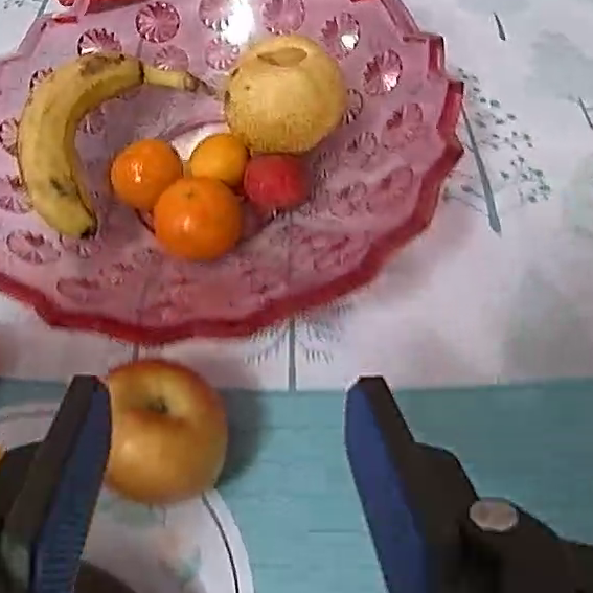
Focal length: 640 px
Q1. what's the real distance the apple near column 163, row 409 to the orange near column 199, row 215
(A) 191 millimeters
(B) 106 millimeters
A1. (B) 106 millimeters

Q2. The orange near column 199, row 215 less wide than 110 millimeters?
(A) Yes
(B) No
A2. (A) Yes

Q3. which is nearer, the apple near column 163, row 409 or the orange near column 199, row 215
(A) the apple
(B) the orange
A3. (A) the apple

